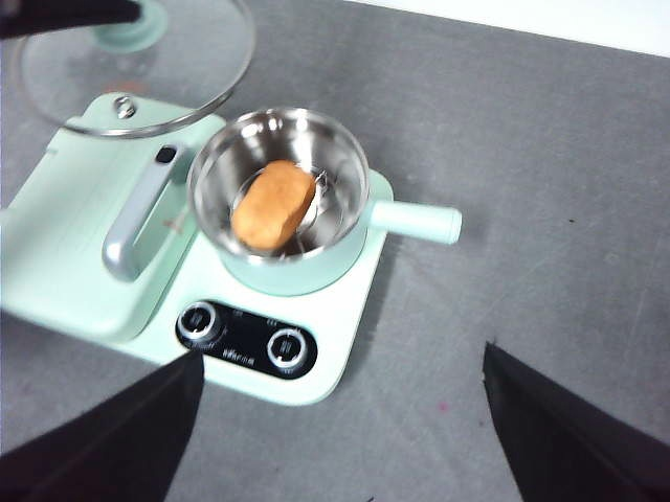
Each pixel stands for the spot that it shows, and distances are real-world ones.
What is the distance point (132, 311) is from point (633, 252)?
1.697 ft

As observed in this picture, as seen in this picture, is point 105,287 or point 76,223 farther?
point 76,223

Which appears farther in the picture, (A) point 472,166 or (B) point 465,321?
(A) point 472,166

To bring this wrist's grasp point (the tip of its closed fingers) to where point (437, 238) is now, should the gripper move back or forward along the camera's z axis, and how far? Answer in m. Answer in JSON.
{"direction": "forward", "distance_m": 0.291}

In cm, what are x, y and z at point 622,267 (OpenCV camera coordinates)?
(30.1, 1.9, 51.3)

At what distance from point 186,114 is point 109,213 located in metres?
0.132

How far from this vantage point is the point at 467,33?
2.206ft

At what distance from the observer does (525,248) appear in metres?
0.526

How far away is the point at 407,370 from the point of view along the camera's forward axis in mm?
472

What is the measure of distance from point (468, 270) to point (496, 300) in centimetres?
4.4

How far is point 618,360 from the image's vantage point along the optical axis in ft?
1.542

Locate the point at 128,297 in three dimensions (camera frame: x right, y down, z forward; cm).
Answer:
(-19.0, 4.3, 41.8)

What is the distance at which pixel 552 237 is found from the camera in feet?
1.740

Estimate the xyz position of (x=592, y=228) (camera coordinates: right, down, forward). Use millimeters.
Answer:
(280, -24, 534)

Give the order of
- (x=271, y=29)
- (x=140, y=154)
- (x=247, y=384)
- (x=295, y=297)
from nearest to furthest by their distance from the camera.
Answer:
(x=247, y=384), (x=295, y=297), (x=140, y=154), (x=271, y=29)

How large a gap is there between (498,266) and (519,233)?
0.049 meters

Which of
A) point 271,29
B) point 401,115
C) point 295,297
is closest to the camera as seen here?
point 295,297

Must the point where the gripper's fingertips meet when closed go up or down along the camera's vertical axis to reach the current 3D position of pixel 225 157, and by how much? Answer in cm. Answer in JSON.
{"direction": "up", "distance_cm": 11.3}

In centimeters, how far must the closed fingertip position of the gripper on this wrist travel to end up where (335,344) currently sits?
31.1

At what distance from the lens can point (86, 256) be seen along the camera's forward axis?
43.5cm

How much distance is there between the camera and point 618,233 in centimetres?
53.0

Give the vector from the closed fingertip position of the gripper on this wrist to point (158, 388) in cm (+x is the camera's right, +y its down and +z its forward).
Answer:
(-3.9, -0.1, -2.5)

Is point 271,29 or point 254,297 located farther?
point 271,29

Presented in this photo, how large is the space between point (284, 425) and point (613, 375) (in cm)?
32.4

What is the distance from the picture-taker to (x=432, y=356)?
47.7 cm

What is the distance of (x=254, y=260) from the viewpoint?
371mm
